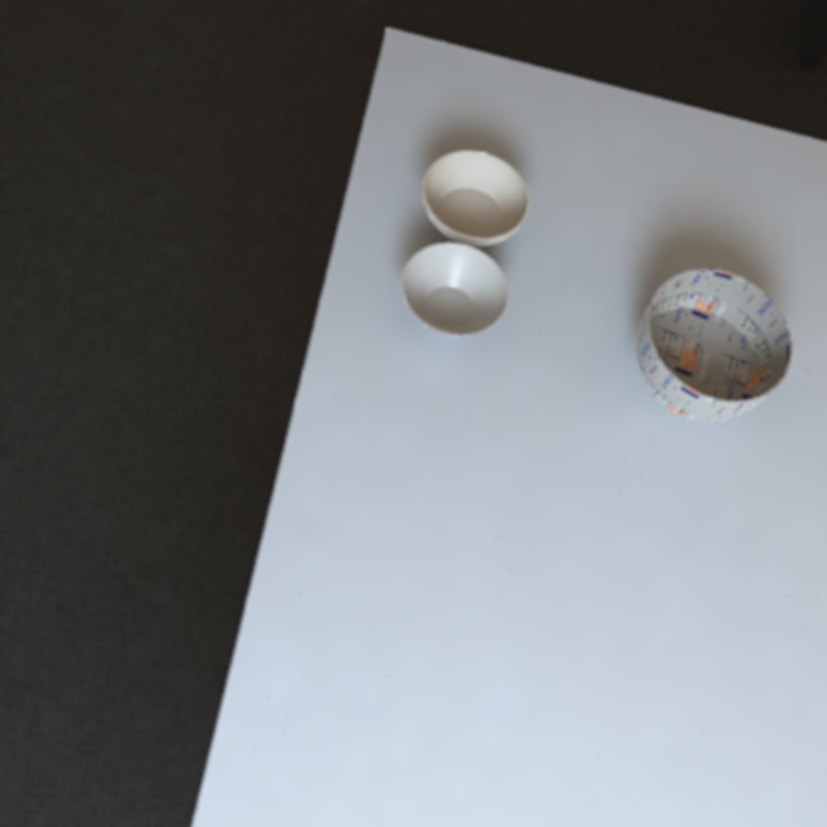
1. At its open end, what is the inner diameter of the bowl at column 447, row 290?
about 11 cm
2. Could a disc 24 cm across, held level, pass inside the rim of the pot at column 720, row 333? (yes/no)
no
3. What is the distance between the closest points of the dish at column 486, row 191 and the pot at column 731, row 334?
about 16 cm
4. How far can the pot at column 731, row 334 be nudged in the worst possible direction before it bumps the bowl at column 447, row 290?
about 14 cm
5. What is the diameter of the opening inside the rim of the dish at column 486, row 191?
about 11 cm
